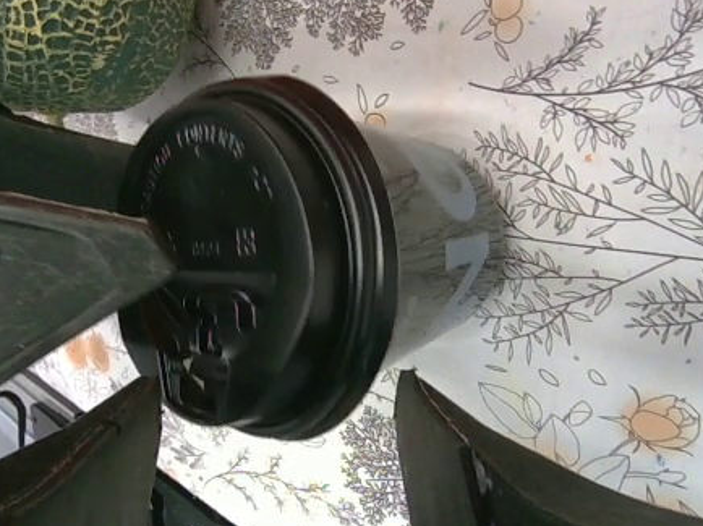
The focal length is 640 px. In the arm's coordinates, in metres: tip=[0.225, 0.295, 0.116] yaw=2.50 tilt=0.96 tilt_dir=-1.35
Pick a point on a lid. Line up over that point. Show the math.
Lid: pixel (268, 334)
Spot straight below the gripper: (278, 391)
Gap right in the picture ≈ 0.003 m
Gap up in the picture ≈ 0.017 m
Picture right, in the arm's axes = (cos(yaw), sin(yaw)) = (cos(2.50), sin(2.50)) = (-0.801, 0.598)
Picture up, in the arm's axes = (-sin(yaw), cos(yaw)) = (-0.598, -0.801)
Move = gap right * picture right + gap up * picture up = 0.003 * (-0.801, 0.598) + 0.017 * (-0.598, -0.801) = (-0.013, -0.012) m
New position = tip + move = (0.225, 0.295) + (-0.013, -0.012) = (0.212, 0.283) m
Length of the move = sqrt((-0.013)^2 + (-0.012)^2) = 0.018 m
Lined up already (within 0.02 m)? 0.018 < 0.02, so yes
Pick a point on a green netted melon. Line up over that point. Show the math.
Green netted melon: pixel (62, 12)
Spot straight below the gripper: (278, 391)
Gap right in the picture ≈ -0.127 m
Gap up in the picture ≈ 0.095 m
Picture right, in the arm's axes = (cos(yaw), sin(yaw)) = (cos(2.50), sin(2.50)) = (-0.801, 0.598)
Picture up, in the arm's axes = (-sin(yaw), cos(yaw)) = (-0.598, -0.801)
Move = gap right * picture right + gap up * picture up = -0.127 * (-0.801, 0.598) + 0.095 * (-0.598, -0.801) = (0.045, -0.152) m
New position = tip + move = (0.225, 0.295) + (0.045, -0.152) = (0.270, 0.143) m
Length of the move = sqrt(0.045^2 + (-0.152)^2) = 0.159 m
Lined up already (within 0.02 m)? 0.159 >= 0.02, so no
